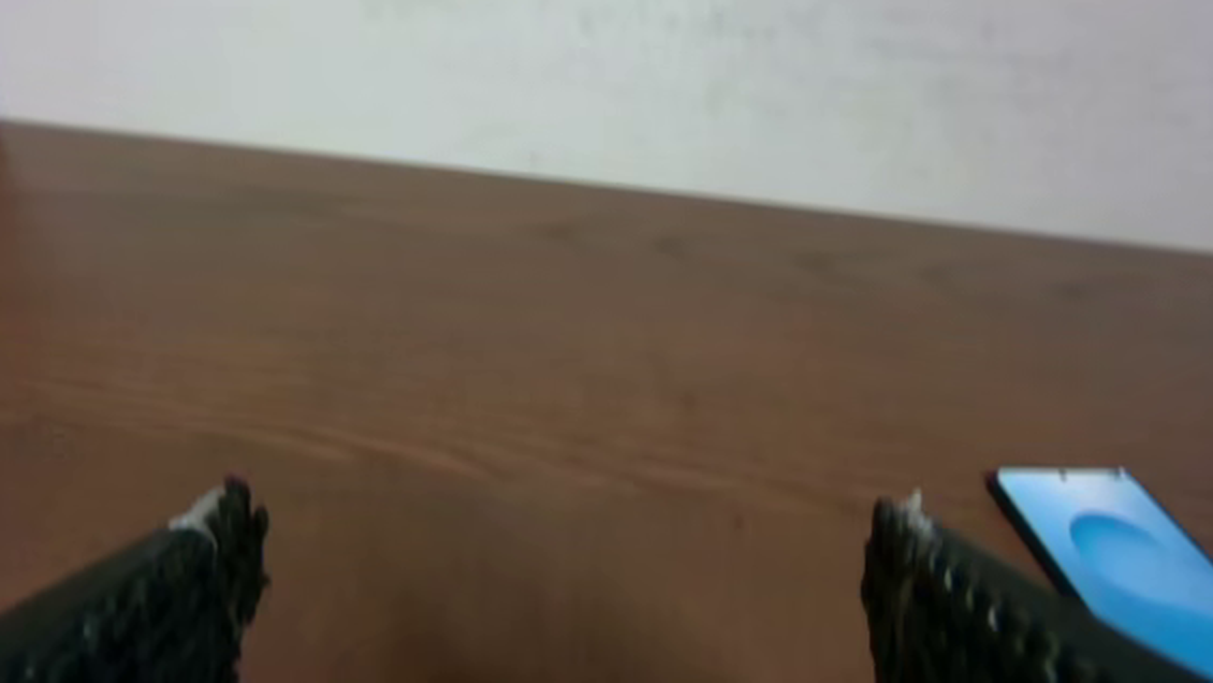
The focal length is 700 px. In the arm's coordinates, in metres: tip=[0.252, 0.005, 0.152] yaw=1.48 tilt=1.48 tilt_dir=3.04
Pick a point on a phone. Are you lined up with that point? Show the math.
Phone: at (1119, 557)
Where the gripper would land if lowered straight down: below the image
Offset right in the image ~ 0.255 m
Offset up in the image ~ 0.136 m
Image right, in the arm's axes = (cos(yaw), sin(yaw)) = (cos(1.48), sin(1.48)) = (0.091, 0.996)
Image up, in the arm's axes = (-sin(yaw), cos(yaw)) = (-0.996, 0.091)
Move = offset right * image right + offset up * image up = 0.255 * (0.091, 0.996) + 0.136 * (-0.996, 0.091) = (-0.112, 0.266) m
Goal = tip + move = (0.252, 0.005) + (-0.112, 0.266) = (0.140, 0.271) m
Distance to move = sqrt((-0.112)**2 + 0.266**2) = 0.289 m
Lined up (within 0.02 m)? 0.289 >= 0.02, so no
